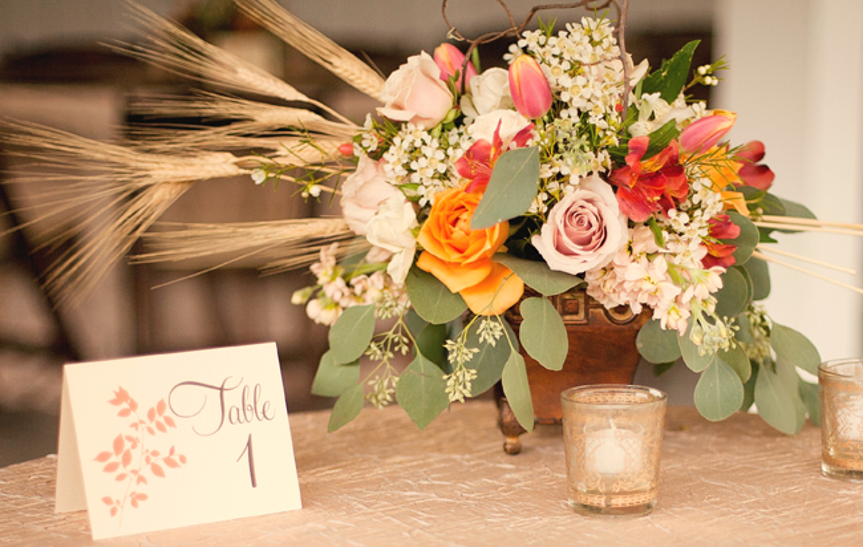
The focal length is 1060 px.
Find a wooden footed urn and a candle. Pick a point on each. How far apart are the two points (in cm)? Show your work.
Wooden footed urn: at (582, 360), depth ≈ 75.6 cm
Candle: at (615, 450), depth ≈ 62.0 cm
Gap in the image plane ≈ 4.2 cm
Depth gap = 75.6 − 62.0 = 13.6 cm
Distance = √(gap in the image plane² + depth gap²) = √(4.2² + 13.6²) = 14.2 cm
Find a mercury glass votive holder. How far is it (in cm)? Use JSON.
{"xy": [612, 448], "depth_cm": 62.1}
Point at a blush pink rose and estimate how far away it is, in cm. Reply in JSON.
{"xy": [583, 229], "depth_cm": 66.2}
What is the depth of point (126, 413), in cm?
63.0
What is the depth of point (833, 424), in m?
0.69
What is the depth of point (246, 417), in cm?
65.5
